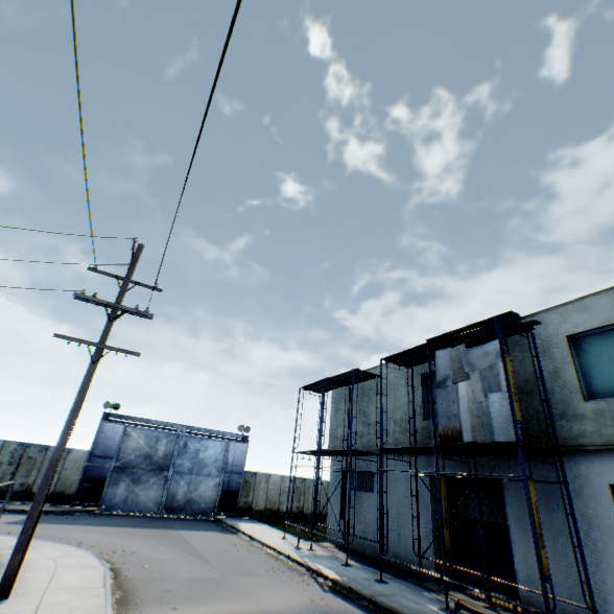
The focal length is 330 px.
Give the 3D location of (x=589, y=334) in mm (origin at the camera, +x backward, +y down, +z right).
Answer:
(-11888, 1009, 9876)

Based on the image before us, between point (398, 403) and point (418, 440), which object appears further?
point (398, 403)

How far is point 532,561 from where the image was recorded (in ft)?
36.7

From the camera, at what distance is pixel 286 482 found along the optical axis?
96.5 ft

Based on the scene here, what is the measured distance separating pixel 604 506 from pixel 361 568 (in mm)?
9371

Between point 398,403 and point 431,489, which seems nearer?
point 431,489

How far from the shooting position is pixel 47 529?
598 inches

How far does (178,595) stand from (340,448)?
13.8 meters

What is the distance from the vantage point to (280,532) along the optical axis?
21.4 m

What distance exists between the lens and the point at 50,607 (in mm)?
7182

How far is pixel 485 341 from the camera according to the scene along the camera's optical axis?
13.9 m

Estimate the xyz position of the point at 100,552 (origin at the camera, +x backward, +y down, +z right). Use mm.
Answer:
(-12547, 9497, -7945)

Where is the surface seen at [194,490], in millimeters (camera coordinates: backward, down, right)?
(-25469, 14263, -8715)

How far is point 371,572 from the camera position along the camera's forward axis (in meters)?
13.7

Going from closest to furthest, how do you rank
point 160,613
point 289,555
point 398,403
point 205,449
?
point 160,613 → point 289,555 → point 398,403 → point 205,449

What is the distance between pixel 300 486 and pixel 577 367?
82.2 feet

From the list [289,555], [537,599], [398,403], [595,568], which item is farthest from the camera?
[398,403]

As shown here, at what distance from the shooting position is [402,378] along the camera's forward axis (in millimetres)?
18861

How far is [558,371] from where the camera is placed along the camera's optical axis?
12179 millimetres

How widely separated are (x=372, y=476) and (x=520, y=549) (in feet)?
27.4

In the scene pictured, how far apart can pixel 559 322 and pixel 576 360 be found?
151 centimetres

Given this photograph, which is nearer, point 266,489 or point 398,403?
point 398,403

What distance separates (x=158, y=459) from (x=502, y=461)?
23158mm
